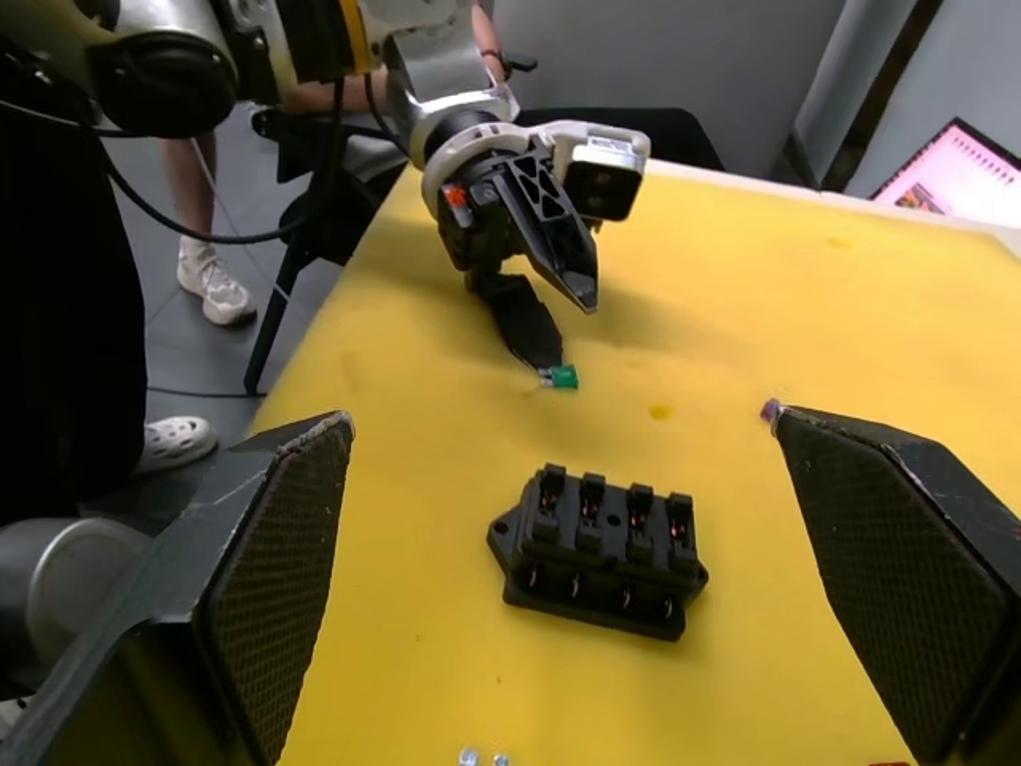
Which is further into the scene, the green fuse or the black fuse box? Answer in a sentence. Between the black fuse box and the green fuse, the one that lies farther from the camera is the green fuse.
Estimate the actual length of the black fuse box. Answer in a sentence. In the real world, the longest dimension of the black fuse box is about 8.1 cm.
Jaw opening for the black fuse box? Tell me briefly. Measured across, the black fuse box comes to 4.8 cm.
